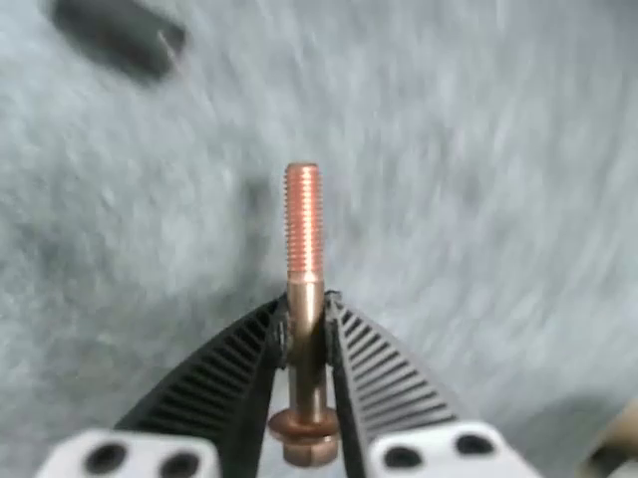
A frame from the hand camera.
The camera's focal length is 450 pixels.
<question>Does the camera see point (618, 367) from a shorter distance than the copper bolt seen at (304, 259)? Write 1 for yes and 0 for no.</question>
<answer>0</answer>
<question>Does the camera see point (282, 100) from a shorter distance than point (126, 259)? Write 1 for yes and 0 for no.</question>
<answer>1</answer>
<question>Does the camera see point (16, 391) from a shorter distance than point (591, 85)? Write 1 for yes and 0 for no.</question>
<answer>0</answer>
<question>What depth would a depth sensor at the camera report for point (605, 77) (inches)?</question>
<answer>about 4.9 inches</answer>
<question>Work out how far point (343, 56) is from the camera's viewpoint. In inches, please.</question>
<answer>about 5.2 inches</answer>
